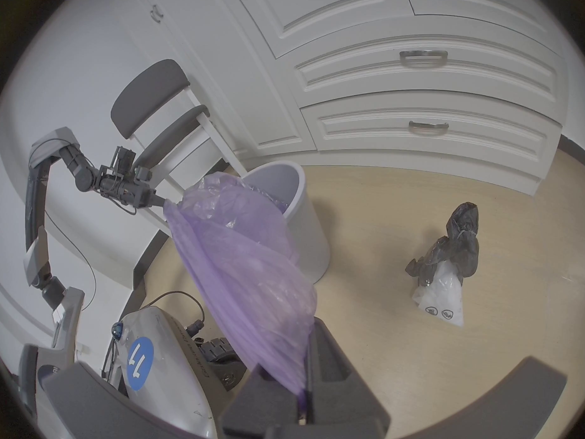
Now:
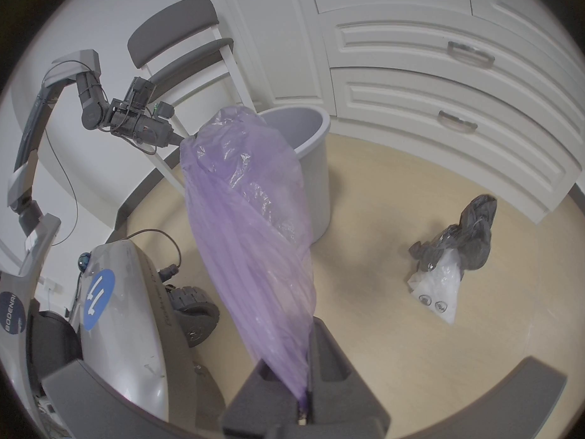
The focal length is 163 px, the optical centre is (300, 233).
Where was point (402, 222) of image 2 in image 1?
[397, 240]
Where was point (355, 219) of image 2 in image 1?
[353, 247]
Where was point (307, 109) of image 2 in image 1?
[284, 165]
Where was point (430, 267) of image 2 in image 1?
[428, 282]
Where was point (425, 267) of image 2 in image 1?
[424, 282]
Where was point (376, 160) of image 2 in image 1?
[362, 183]
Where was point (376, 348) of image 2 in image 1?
[394, 363]
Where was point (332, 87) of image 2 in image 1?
[305, 125]
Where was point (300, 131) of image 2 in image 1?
[285, 185]
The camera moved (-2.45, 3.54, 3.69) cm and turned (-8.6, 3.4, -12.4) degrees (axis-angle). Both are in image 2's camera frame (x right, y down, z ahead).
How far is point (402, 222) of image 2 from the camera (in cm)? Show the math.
In image 1: (397, 240)
Lens distortion: too large to triangulate
Depth by eye ≈ 34.7 cm
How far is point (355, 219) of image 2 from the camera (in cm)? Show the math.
In image 1: (353, 247)
Lens distortion: small
With the camera's turn undone = (353, 247) rotated by (8.6, -3.4, 12.4) degrees = (341, 232)
Disparity in x = 341 - 355 = -14 px
Pixels from centre = 341 - 300 = 41 px
Depth = (focal length * move right - pixels from centre * move ahead) / disparity = (163 * (-2.45) - 41 * 3.69) / (-14) = (-399.35 - 151.29) / (-14) = -550.64 / (-14) = 39.3 cm
